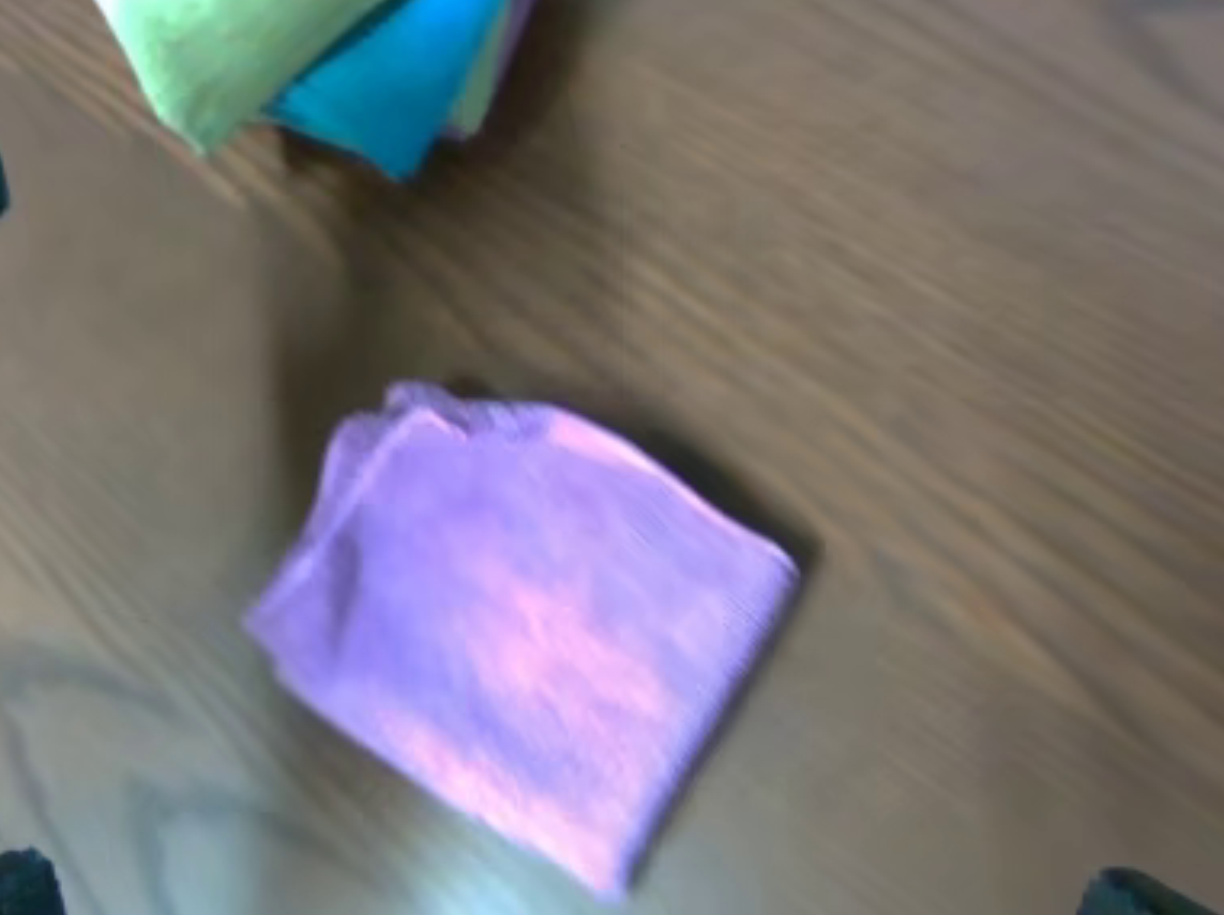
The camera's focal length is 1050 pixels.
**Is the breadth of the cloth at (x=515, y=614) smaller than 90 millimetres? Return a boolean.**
false

